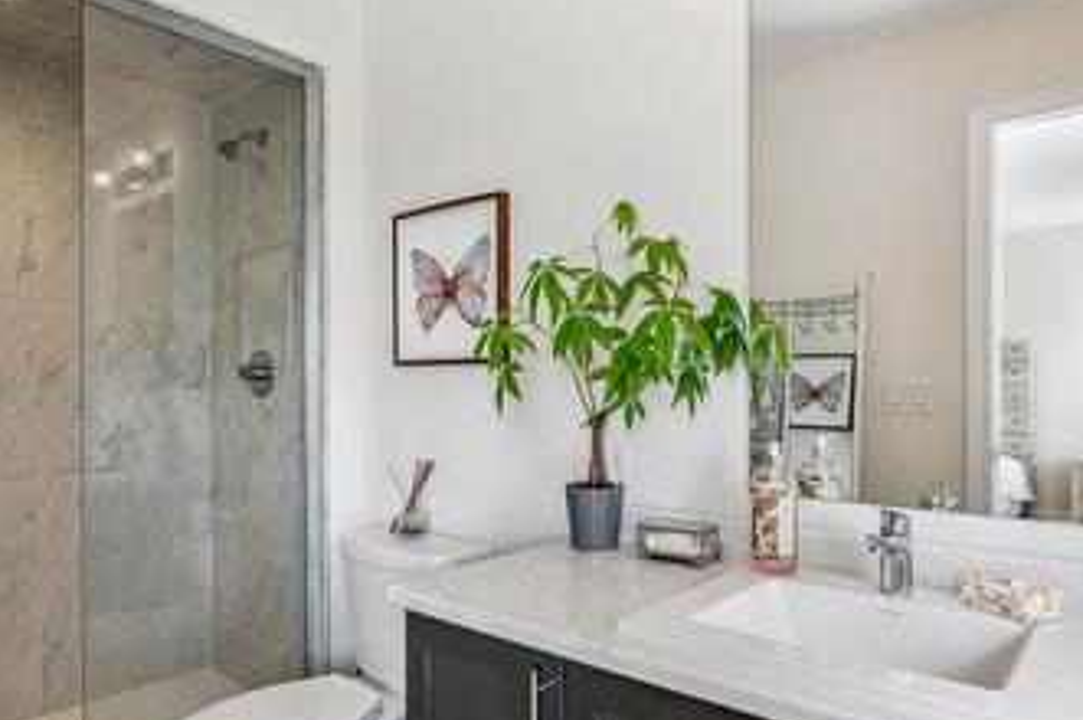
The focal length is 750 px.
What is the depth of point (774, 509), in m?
1.31
